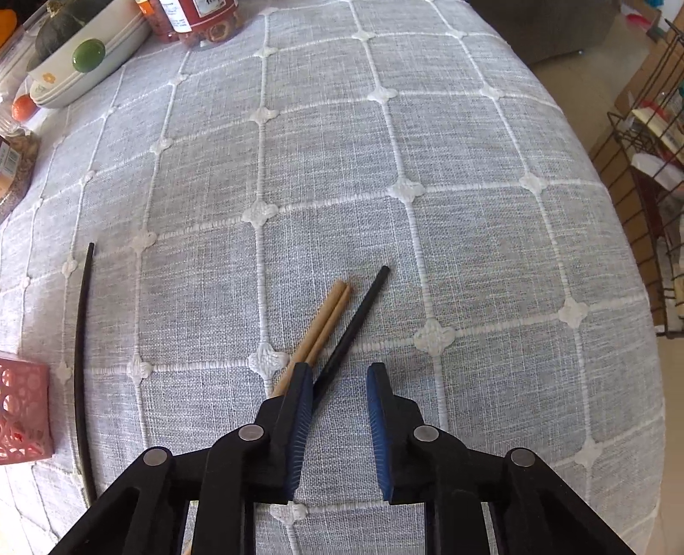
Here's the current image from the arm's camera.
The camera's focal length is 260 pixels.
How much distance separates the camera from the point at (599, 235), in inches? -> The z-distance from the camera to the point at (599, 235) is 5.2 in.
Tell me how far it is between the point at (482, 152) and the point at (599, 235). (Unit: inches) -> From the point at (482, 152) to the point at (599, 235) it is 3.3 in.
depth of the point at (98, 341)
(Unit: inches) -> In this image, the depth of the point at (98, 341) is roughly 5.5 in.
